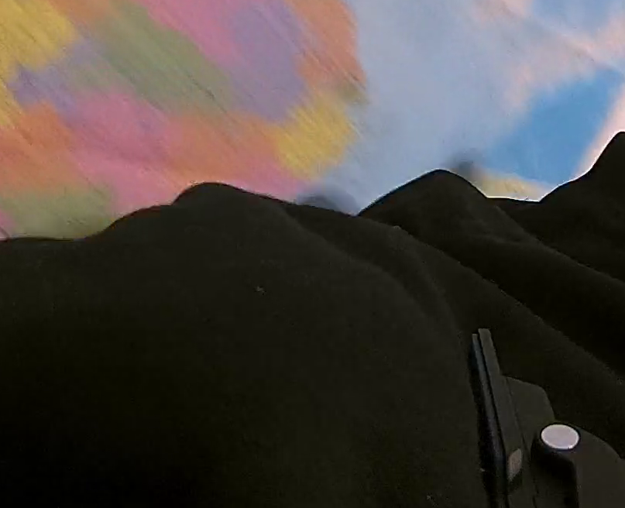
I'd like the distance from the camera to the surface at (423,465). Roughly is fine. Tell me briefly. Answer: Depth: 8 centimetres.
Please report the distance between the lens and the surface at (266,25). Roughly is fine. Tell me briefly. Answer: Maybe 26 centimetres.
The surface at (358,176) is how far from the camera? Roughly is fine. Tell me briefly. Answer: 33 centimetres.
Distance, the surface at (423,465) to the surface at (358,176)? Roughly is fine. Tell me briefly. Answer: About 27 centimetres, straight-line.
dist the surface at (442,90) to the surface at (351,145)? Roughly is fine. Tell me briefly. Answer: Roughly 8 centimetres in a straight line.
